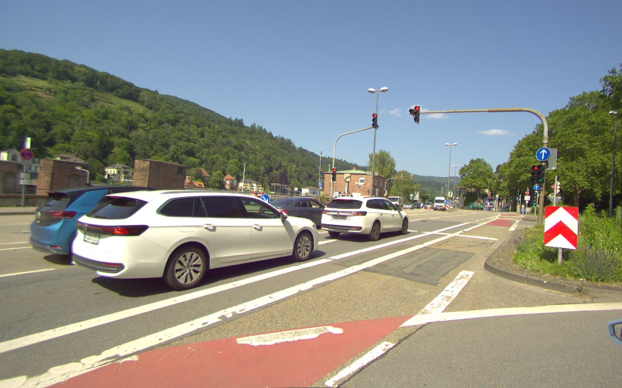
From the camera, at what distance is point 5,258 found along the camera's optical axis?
6.42 meters

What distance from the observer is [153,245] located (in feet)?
14.5

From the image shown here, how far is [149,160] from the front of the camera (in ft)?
253

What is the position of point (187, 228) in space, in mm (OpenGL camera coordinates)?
(-1915, -474, -4849)

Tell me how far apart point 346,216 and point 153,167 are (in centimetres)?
7924

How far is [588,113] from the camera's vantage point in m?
58.1

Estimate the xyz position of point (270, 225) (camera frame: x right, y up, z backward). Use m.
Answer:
(-0.84, -0.55, -6.29)

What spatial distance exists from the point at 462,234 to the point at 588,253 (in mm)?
7275

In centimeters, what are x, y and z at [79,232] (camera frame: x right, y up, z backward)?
(-337, -50, -459)

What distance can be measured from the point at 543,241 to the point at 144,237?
23.1 ft

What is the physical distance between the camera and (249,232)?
5.83 meters

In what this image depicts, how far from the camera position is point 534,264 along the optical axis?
6250mm

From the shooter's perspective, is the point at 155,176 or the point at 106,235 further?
the point at 155,176

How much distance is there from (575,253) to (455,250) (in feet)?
10.8

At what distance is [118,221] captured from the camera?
423cm

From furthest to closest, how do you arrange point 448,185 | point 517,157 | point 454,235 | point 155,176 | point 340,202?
1. point 155,176
2. point 517,157
3. point 448,185
4. point 454,235
5. point 340,202

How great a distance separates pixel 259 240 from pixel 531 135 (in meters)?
76.9

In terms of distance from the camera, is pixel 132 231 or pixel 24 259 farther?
pixel 24 259

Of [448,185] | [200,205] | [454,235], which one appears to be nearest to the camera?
[200,205]

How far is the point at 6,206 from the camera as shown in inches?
654

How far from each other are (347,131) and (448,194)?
39924mm

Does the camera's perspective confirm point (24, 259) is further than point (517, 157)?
No

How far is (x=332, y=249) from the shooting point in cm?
831
